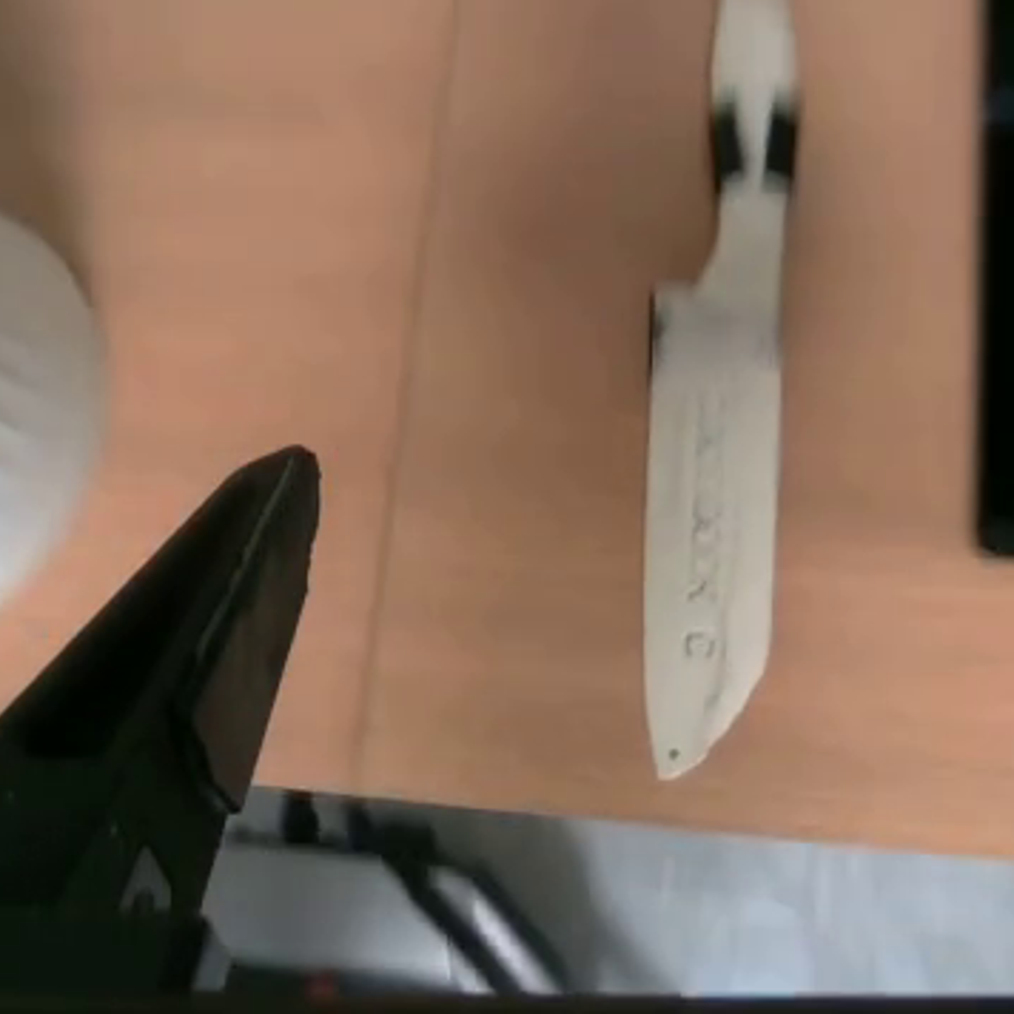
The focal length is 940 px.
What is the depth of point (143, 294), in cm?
35.5
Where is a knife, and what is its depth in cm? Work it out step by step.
Location: (716, 357)
Edges: (649, 380), (780, 387)
Apparent size = sqrt((780 - 649)^2 + (387 - 380)^2) = 131 px
Actual size: about 4.5 cm
Depth = focal length * actual size / apparent size = 940 * 4.5 / 131 = 32.3 cm
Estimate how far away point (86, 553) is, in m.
0.333
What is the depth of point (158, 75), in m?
0.377
